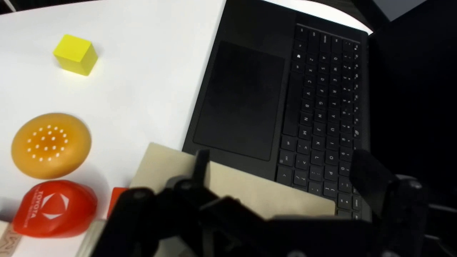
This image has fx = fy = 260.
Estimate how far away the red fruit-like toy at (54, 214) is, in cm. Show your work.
Physical span ≈ 4.6 cm
Opposite edges: (54, 180), (55, 238)
Span in the image = √((55 - 54)² + (238 - 180)²) = 58 px
Depth = focal length · physical span / span in the image = 260 · 4.6 / 58 = 20.6 cm
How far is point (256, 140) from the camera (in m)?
0.31
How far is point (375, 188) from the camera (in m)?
0.13
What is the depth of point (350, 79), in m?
0.38
